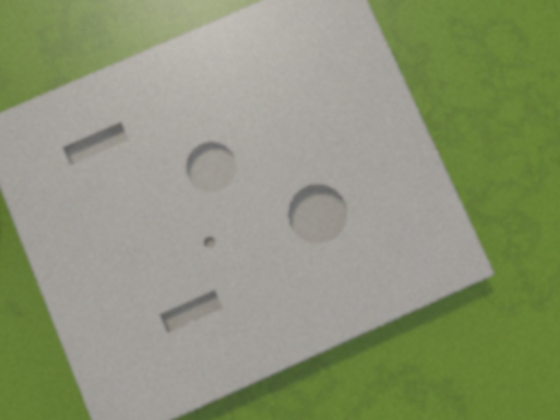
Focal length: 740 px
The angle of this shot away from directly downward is 4 degrees.
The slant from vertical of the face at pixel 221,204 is 90 degrees.
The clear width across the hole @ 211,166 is 0.02 m.
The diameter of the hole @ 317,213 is 0.02 m.
